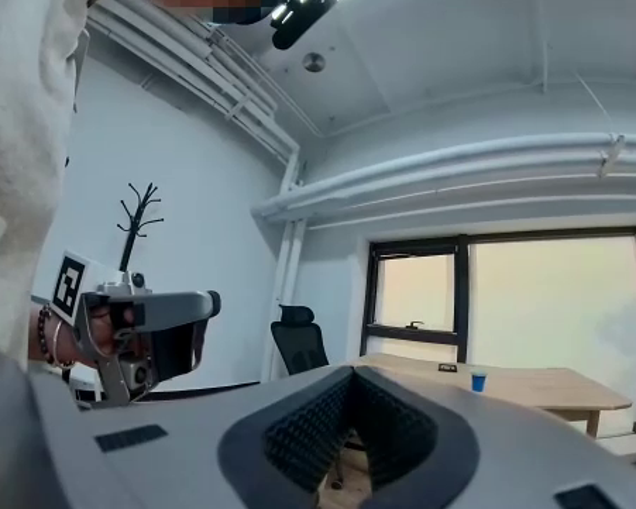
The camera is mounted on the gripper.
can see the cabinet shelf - no
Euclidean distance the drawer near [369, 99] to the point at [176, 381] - no drawer visible
less depth (the point at [298, 243] vs the point at [169, 268]) - the point at [169, 268]
the point at [377, 106]–the small blue paper cup near [480, 384] distance - 8.6 feet
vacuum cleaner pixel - not in the image
